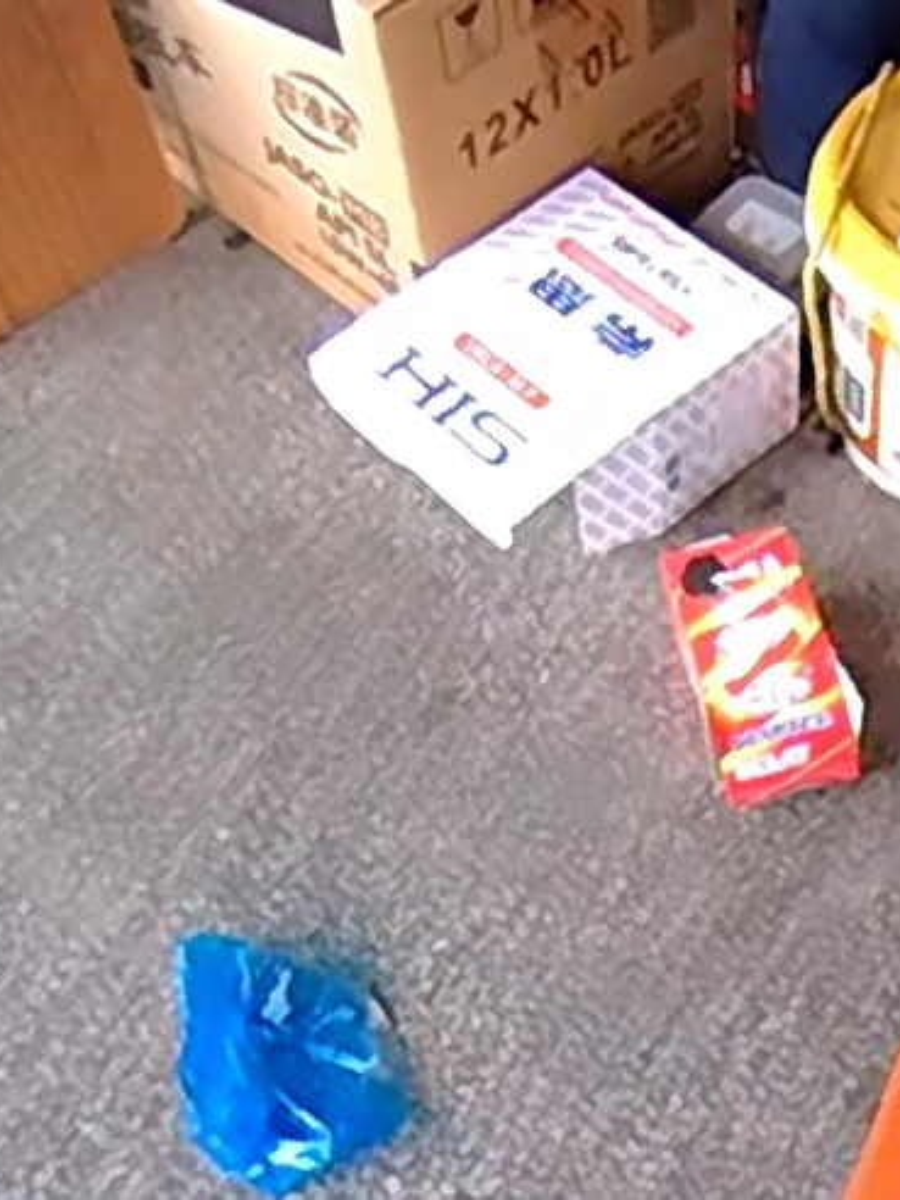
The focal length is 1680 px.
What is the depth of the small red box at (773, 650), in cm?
77.5
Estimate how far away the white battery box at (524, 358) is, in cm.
85.6
